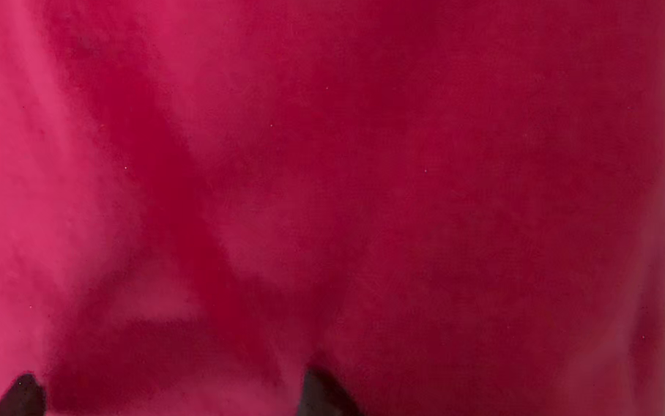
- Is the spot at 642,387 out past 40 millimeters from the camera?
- Yes.
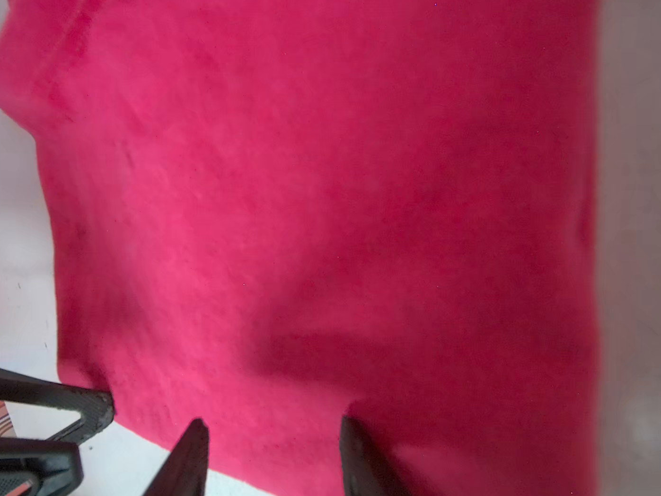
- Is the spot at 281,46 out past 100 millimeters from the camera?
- No.
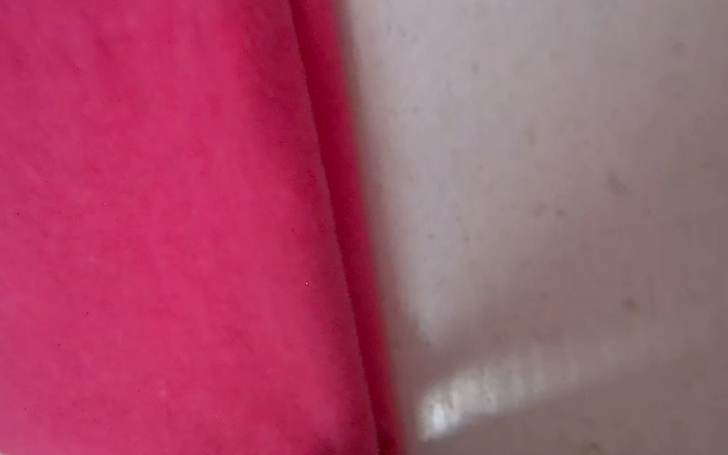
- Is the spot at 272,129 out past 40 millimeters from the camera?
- Yes.
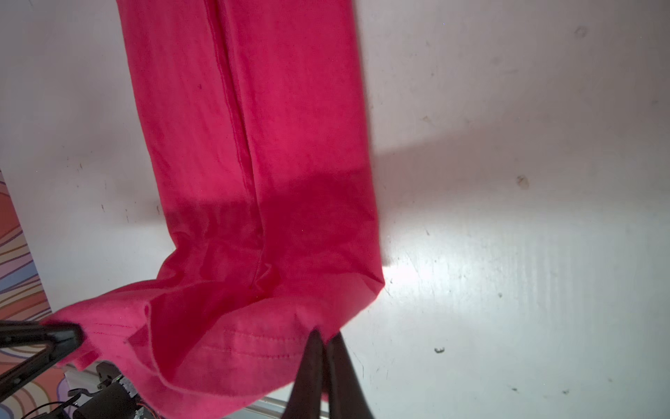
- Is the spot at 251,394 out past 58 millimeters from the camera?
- Yes.
